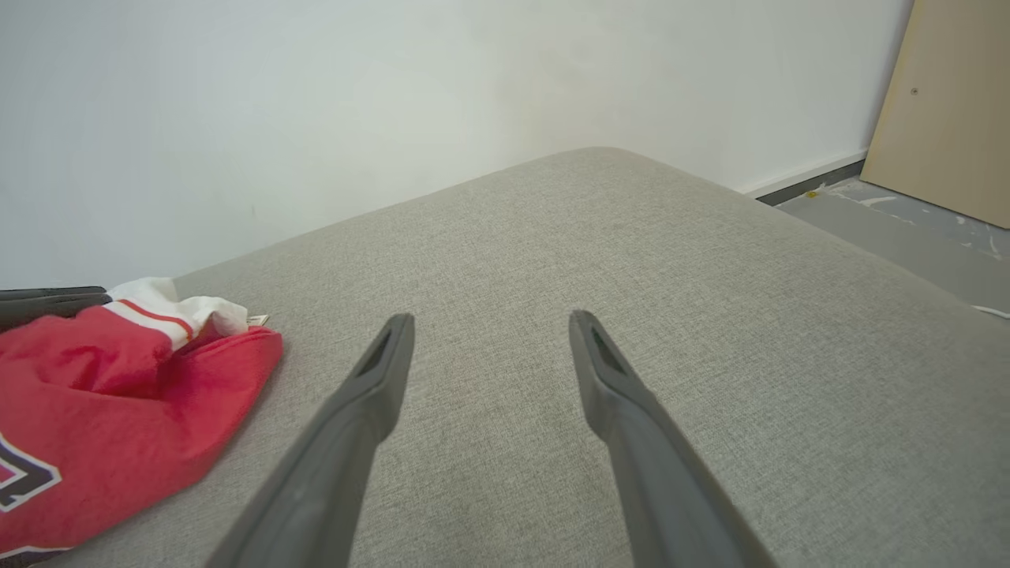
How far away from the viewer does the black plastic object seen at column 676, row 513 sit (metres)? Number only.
0.058
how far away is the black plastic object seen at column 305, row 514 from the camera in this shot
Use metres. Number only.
0.058
